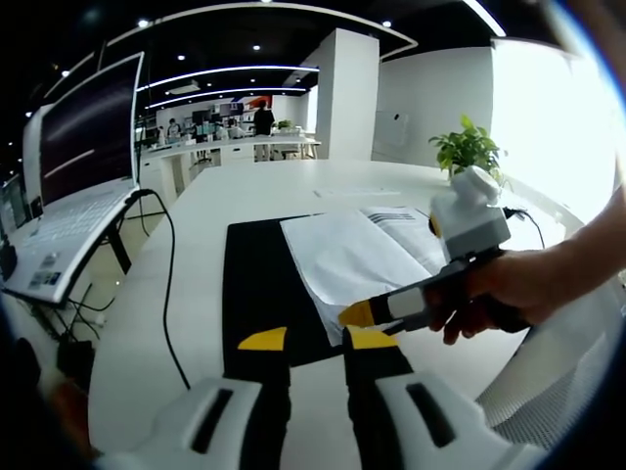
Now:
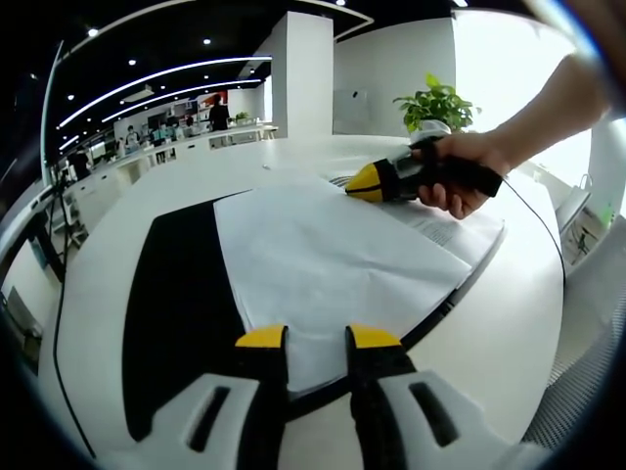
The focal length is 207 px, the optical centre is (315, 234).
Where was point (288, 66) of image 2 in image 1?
[334, 82]
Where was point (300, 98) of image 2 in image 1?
[344, 116]
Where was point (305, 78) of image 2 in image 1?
[350, 97]
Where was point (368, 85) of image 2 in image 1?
[409, 109]
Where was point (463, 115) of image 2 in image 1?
[490, 157]
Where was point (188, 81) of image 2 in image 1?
[234, 82]
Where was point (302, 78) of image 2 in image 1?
[347, 96]
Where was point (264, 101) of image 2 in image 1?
[308, 111]
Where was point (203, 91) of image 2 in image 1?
[249, 93]
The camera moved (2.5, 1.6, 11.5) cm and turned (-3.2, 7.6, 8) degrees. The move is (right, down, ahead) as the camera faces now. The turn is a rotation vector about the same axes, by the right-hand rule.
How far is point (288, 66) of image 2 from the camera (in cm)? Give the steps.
Match in image 1: (334, 82)
Lens distortion: too large to triangulate
Estimated depth: about 203.7 cm
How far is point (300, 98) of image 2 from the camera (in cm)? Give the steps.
Match in image 1: (344, 116)
Lens distortion: too large to triangulate
Estimated depth: about 237.8 cm
